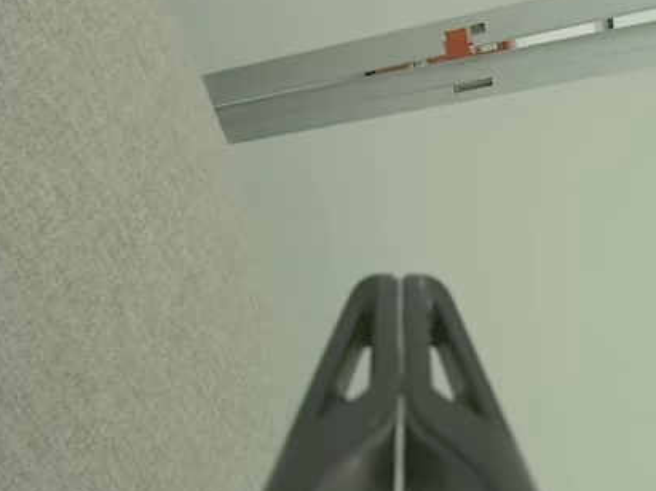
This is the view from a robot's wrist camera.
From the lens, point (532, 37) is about 67.7 centimeters away.
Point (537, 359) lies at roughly 84.8 centimeters from the camera.
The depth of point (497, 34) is 68.0 centimeters.
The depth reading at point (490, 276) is 80.5 centimeters.
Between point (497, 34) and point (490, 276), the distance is 25.2 centimeters.
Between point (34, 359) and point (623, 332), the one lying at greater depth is point (623, 332).
